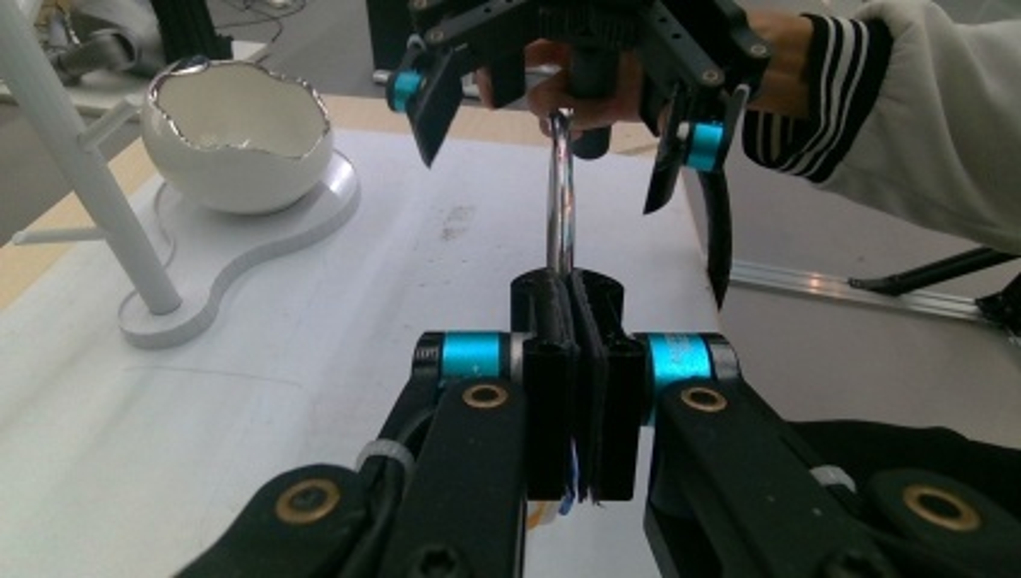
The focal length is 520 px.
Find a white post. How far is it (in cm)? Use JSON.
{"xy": [27, 71], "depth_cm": 23.9}
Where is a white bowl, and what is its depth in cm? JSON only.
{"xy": [234, 119], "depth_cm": 44.2}
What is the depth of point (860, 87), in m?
0.302
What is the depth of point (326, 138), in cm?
41.7
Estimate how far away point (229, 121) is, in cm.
44.0
